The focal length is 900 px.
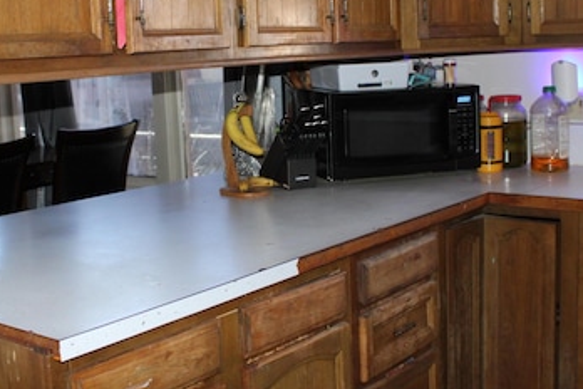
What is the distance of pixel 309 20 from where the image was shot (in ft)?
8.35

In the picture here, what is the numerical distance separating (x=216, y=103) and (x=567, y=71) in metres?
1.67

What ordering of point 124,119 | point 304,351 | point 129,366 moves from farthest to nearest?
point 124,119 → point 304,351 → point 129,366

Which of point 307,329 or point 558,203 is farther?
point 558,203

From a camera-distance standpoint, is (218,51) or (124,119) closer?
(218,51)

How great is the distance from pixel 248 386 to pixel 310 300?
255mm

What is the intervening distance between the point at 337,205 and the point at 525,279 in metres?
0.62

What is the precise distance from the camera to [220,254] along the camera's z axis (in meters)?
2.02

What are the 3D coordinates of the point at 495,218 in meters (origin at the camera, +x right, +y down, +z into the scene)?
(0.61, 0.07, 2.72)

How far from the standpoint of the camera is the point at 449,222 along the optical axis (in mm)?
2576

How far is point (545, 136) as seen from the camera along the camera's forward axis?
3084mm

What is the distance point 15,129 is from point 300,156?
125 inches

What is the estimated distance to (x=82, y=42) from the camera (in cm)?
191

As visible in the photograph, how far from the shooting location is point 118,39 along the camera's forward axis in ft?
6.59

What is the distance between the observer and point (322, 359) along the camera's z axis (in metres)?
2.11

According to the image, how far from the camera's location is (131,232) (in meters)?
2.26

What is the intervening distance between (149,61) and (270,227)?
0.52m

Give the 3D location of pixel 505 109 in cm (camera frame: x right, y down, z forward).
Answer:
(73, -29, 309)

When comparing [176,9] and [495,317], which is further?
[495,317]

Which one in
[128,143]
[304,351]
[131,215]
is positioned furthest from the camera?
[128,143]

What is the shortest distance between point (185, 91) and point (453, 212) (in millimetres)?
1975

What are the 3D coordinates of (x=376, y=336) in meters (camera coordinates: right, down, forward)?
(0.21, 0.35, 2.27)

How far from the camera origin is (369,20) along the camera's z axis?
274 cm
